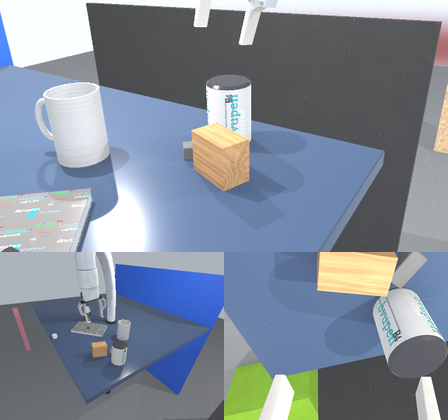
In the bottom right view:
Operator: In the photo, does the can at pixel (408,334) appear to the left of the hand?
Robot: nope
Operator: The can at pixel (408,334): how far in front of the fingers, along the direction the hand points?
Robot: About 11.0 cm, forward only.
